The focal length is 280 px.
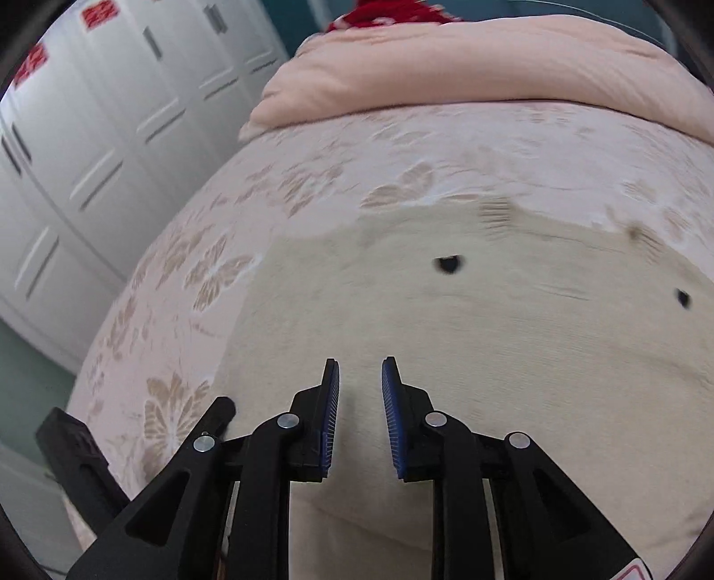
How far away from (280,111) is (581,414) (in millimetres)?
772

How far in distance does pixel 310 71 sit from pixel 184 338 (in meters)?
0.66

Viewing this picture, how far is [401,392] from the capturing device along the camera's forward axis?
9.7 cm

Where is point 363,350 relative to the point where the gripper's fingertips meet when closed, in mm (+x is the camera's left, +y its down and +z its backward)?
(-3, -2, -59)

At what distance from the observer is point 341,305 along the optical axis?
217 millimetres

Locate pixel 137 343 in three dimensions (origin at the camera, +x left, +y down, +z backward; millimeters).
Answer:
(299, 58, -286)

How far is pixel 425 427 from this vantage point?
7.6 cm

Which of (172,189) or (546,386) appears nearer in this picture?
(546,386)

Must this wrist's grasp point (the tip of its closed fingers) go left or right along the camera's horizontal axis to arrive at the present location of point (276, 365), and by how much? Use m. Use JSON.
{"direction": "left", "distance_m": 0.063}

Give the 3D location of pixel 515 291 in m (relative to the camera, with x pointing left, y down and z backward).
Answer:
(-0.112, -0.007, -0.174)

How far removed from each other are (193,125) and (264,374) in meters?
1.34

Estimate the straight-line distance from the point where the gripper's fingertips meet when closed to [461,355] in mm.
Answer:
72

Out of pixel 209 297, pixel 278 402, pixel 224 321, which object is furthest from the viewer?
pixel 209 297

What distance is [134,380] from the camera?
0.25 metres

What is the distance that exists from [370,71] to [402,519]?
0.67 meters

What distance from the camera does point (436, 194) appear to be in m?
0.26

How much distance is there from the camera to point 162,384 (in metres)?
0.23

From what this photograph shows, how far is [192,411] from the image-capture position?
0.660ft

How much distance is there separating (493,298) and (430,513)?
0.475ft

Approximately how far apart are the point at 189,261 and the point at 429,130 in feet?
1.34

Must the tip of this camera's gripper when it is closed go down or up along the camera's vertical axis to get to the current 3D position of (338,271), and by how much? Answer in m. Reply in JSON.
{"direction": "up", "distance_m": 0.062}

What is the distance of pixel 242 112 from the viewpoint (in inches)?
45.13

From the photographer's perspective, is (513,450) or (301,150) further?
(301,150)

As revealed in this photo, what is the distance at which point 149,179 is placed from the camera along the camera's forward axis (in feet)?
2.75

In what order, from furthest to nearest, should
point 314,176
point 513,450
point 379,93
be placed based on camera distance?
point 379,93, point 314,176, point 513,450

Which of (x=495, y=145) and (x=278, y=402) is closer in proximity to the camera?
(x=278, y=402)

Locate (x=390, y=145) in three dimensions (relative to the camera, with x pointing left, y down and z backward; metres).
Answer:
(-0.048, -0.227, -0.359)
